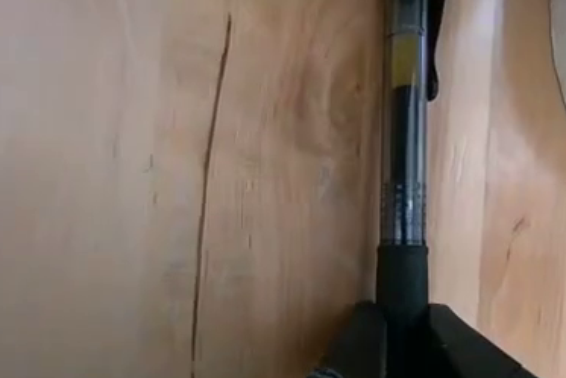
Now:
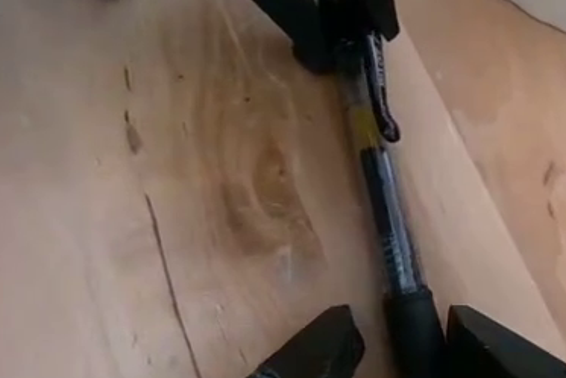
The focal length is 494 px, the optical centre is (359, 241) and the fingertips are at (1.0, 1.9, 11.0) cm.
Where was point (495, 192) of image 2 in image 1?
[487, 217]
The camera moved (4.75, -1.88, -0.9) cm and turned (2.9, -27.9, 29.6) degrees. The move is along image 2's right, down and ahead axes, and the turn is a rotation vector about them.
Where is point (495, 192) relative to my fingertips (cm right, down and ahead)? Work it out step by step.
Match in image 1: (487, 217)
Lens distortion: small
Without the rotation = (487, 217) rotated by (-2.9, 27.9, -29.6) degrees = (760, 88)
Parallax in x = 760 - 495 = 265 px
Pixels from centre = 760 - 359 = 401 px
Depth = (focal length · move right - pixels from centre · move ahead) / parallax = (494 · 4.75 - 401 · (-0.9)) / 265 = (2346.5 - (-360.9)) / 265 = 2707.4 / 265 = 10.2 cm
Right of the camera = (x - centre x) · depth / focal length = (495 - 359) · 10.2 / 494 = 2.8 cm
Down from the camera = (y - centre y) · depth / focal length = (192 - 241) · 10.2 / 494 = -1.0 cm
From the fingertips = (right, down, depth) - fingertips = (2.8, -1.0, 10.2) - (1.0, 1.9, 11.0) = (1.8, -2.9, -0.8) cm
Would closing now pinch that exact spot? no
